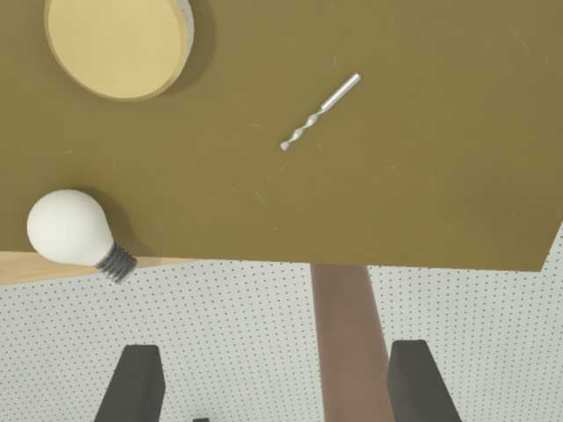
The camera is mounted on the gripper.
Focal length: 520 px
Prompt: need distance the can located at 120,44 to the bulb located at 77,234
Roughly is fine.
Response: 0.14 m

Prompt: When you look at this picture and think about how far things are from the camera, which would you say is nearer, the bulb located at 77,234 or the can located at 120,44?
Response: the can

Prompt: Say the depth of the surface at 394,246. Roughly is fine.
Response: 0.45 m

